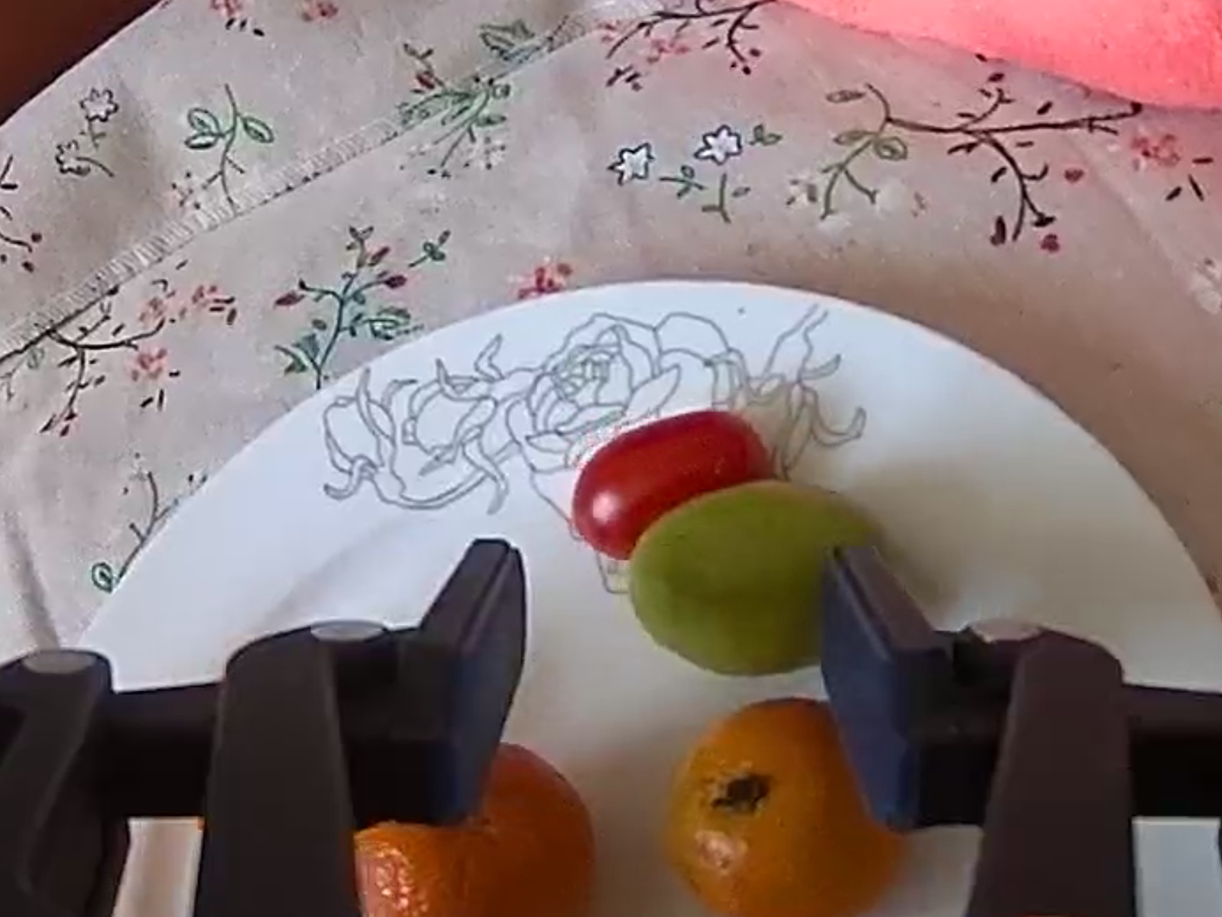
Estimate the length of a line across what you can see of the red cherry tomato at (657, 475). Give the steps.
True size ≈ 3.2 cm
Opposite edges: (573, 524), (748, 424)
Apparent size = sqrt((748 - 573)^2 + (524 - 424)^2) = 202 px
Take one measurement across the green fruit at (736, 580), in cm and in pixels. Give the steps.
True size ≈ 2.9 cm
Opposite edges: (695, 662), (787, 481)
Apparent size = sqrt((787 - 695)^2 + (662 - 481)^2) = 203 px
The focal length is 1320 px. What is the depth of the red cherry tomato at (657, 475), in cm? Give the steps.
Distance from the camera = focal length * true size / apparent size = 1320 * 3.2 / 202 = 20.9 cm
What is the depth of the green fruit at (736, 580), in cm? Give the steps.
Distance from the camera = focal length * true size / apparent size = 1320 * 2.9 / 203 = 18.9 cm
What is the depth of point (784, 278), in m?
0.25
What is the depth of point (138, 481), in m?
0.28
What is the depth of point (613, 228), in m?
0.27
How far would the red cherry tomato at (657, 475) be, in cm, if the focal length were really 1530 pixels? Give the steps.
Distance from the camera = focal length * true size / apparent size = 1530 * 3.2 / 202 = 24.2 cm
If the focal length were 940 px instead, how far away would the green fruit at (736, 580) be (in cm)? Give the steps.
Distance from the camera = focal length * true size / apparent size = 940 * 2.9 / 203 = 13.4 cm
